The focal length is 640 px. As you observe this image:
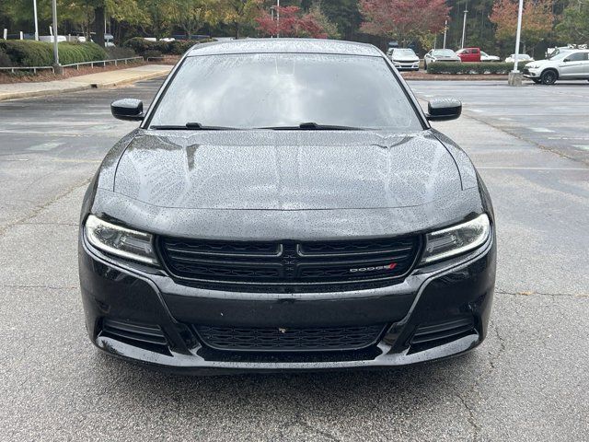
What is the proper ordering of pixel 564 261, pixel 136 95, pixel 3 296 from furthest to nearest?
pixel 136 95 > pixel 564 261 > pixel 3 296

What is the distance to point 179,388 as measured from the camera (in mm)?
2908

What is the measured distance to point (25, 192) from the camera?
6.94 meters

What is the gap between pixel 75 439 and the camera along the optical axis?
2.53 metres

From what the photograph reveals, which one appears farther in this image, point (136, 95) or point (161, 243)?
point (136, 95)

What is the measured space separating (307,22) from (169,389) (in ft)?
194

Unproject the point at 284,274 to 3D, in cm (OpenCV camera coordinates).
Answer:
(-4, 21, 250)

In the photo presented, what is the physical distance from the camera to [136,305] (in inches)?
101

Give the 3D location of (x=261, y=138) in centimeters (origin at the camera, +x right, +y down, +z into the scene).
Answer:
(-17, -44, 341)

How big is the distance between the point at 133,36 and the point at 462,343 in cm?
6271

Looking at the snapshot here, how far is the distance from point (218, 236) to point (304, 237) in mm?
332

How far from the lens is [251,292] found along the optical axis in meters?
2.48

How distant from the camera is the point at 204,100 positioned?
3.95 metres

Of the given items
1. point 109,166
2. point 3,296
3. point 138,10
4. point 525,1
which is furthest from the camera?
point 525,1

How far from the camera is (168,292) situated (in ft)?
8.19

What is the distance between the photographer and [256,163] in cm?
298

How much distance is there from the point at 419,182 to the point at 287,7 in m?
61.8

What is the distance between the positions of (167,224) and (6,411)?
3.61 ft

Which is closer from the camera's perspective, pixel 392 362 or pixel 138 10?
pixel 392 362

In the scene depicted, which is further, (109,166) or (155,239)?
(109,166)

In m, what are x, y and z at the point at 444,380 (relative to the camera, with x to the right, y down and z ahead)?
(0.70, 0.75, 2.98)

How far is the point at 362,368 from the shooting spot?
2.57m

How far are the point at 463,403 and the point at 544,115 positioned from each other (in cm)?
1505
